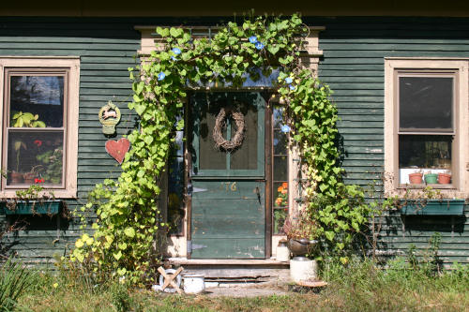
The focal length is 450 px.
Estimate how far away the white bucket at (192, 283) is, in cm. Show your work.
Endpoints: (182, 284), (205, 284)
True span: about 25.5 cm
Span in pixels = 205 - 182 = 23 px
Distance = focal length * true span / span in pixels = 450 * 25.5 / 23 = 498.9 cm
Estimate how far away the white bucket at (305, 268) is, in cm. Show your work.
Endpoints: (289, 269), (317, 269)
True span: about 32.9 cm
Span in pixels = 317 - 289 = 28 px
Distance = focal length * true span / span in pixels = 450 * 32.9 / 28 = 528.8 cm
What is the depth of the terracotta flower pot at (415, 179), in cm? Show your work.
Endpoints: (408, 178), (422, 178)
True span: about 17.3 cm
Span in pixels = 422 - 408 = 14 px
Distance = focal length * true span / span in pixels = 450 * 17.3 / 14 = 556.1 cm
